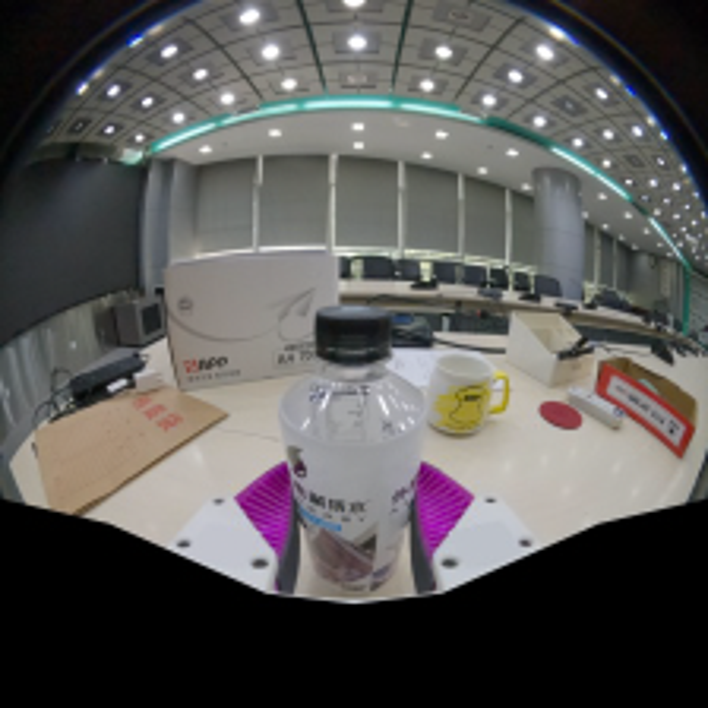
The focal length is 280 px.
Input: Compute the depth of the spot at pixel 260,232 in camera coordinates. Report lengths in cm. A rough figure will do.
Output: 457 centimeters
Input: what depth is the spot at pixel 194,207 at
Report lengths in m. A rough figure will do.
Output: 3.97 meters
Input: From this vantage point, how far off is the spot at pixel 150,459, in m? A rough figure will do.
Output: 0.24 meters
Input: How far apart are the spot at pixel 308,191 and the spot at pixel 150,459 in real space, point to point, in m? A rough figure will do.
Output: 5.28 meters
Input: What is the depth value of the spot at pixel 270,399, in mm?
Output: 415 millimeters
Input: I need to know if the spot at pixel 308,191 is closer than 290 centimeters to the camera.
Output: no
